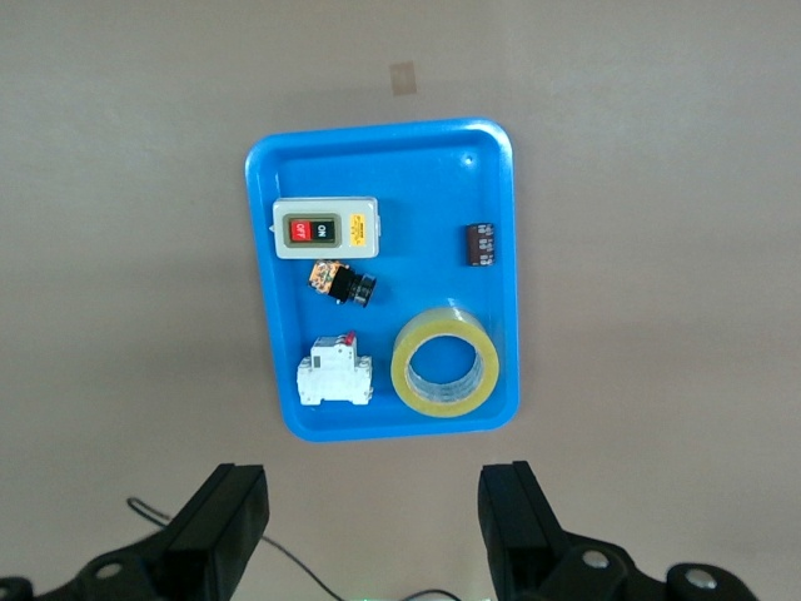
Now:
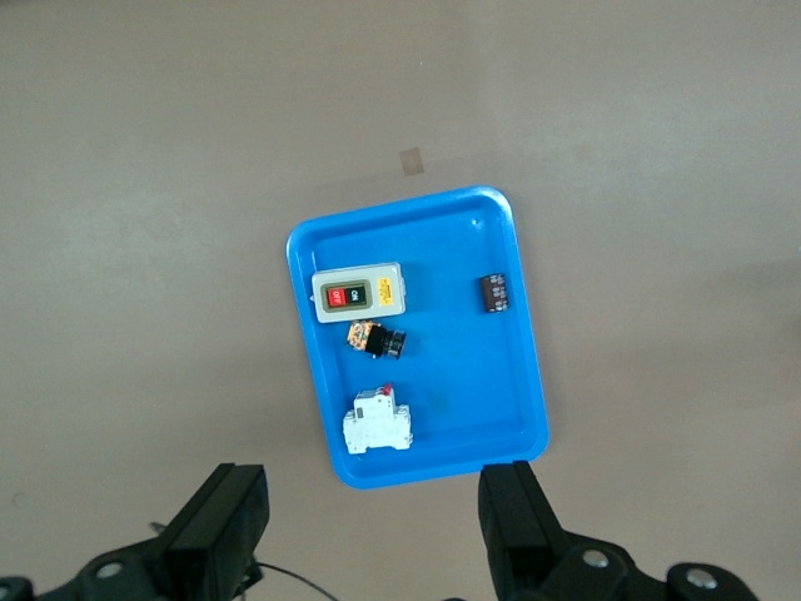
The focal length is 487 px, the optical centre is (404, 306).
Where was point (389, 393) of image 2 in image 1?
[352, 344]
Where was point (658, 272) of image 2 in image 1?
[660, 241]
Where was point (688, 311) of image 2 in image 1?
[683, 286]
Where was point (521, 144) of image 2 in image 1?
[533, 73]
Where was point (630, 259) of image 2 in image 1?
[632, 223]
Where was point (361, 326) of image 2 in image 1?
[326, 266]
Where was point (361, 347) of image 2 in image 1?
[324, 290]
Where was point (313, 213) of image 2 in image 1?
[281, 127]
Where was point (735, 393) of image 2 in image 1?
[713, 376]
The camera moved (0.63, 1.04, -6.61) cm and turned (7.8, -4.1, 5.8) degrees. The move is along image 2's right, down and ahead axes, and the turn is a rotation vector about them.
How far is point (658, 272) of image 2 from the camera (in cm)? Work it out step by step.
Same point in image 1: (660, 241)
Lens distortion: small
Corrected for the turn = (660, 241) rotated by (-7.8, 4.1, -5.8) degrees = (698, 278)
Disparity in x = 698 - 658 = 40 px
Pixels from centre = 698 - 404 = 294 px
Depth = (focal length * move right - pixels from centre * move ahead) / disparity = (487 * 0.63 - 294 * (-6.61)) / 40 = (306.81 - (-1943.34)) / 40 = 2250.15 / 40 = 56.3 cm
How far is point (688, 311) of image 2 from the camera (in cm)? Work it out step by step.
Same point in image 1: (683, 286)
Lens distortion: small
Corrected for the turn = (683, 286) rotated by (-7.8, 4.1, -5.8) degrees = (731, 322)
Disparity in x = 731 - 688 = 43 px
Pixels from centre = 731 - 404 = 327 px
Depth = (focal length * move right - pixels from centre * move ahead) / disparity = (487 * 0.63 - 327 * (-6.61)) / 43 = (306.81 - (-2161.47)) / 43 = 2468.28 / 43 = 57.4 cm
